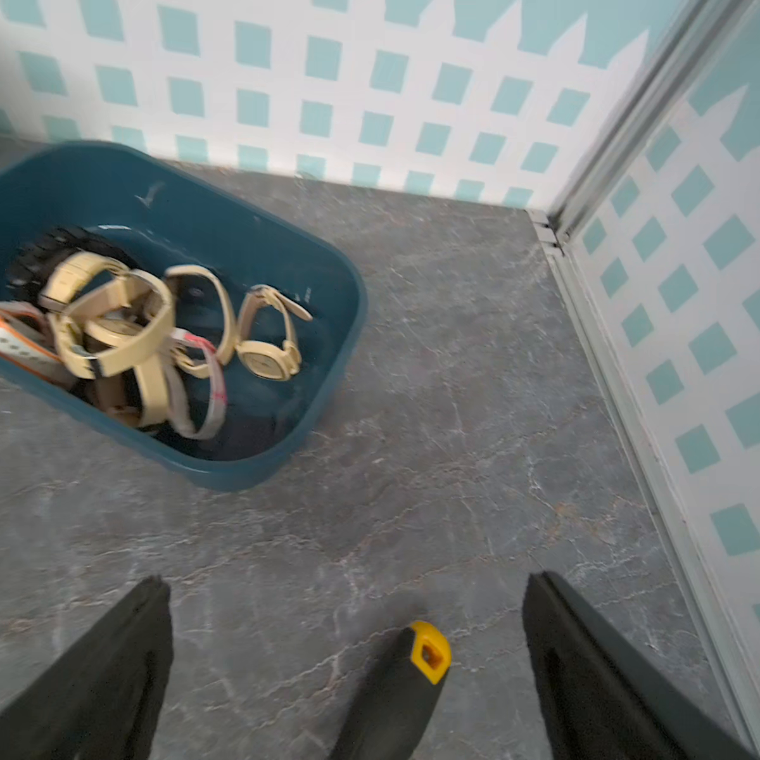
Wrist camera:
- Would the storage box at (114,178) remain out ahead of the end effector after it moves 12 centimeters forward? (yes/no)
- Yes
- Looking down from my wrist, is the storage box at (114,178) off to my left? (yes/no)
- Yes
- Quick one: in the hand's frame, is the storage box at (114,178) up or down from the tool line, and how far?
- 6.5 centimeters up
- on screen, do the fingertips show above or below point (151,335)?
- Below
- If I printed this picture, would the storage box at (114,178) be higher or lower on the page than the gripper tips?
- Higher
